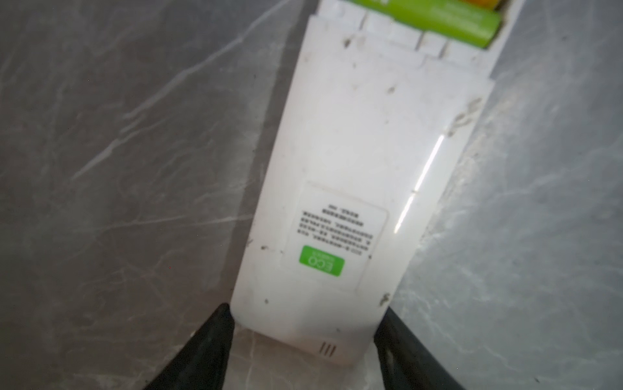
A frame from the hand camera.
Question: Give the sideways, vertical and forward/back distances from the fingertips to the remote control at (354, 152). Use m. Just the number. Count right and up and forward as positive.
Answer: [+0.017, +0.067, +0.005]

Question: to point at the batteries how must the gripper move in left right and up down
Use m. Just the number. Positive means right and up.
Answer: [+0.040, +0.100]

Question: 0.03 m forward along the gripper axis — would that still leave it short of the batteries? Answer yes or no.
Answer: No.

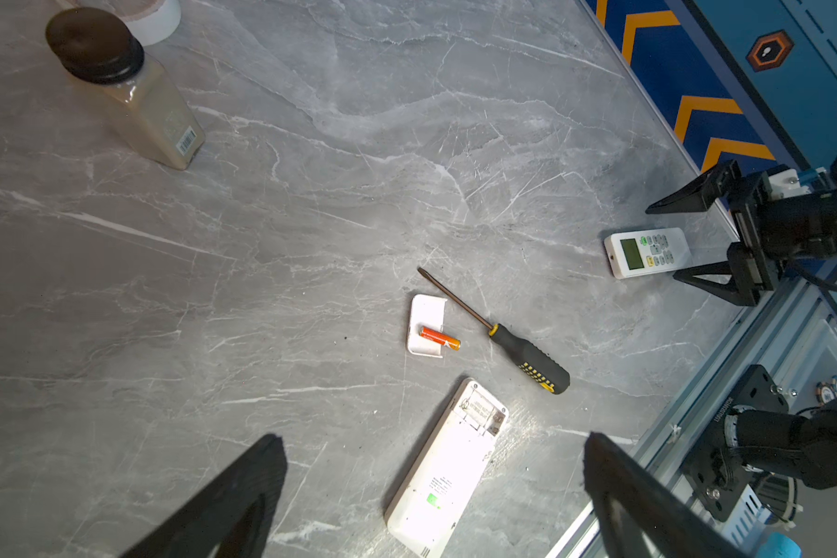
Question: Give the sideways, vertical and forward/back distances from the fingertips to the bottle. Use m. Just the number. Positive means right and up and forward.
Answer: [-0.203, +0.091, +0.187]

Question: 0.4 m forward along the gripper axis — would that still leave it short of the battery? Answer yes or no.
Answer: No.

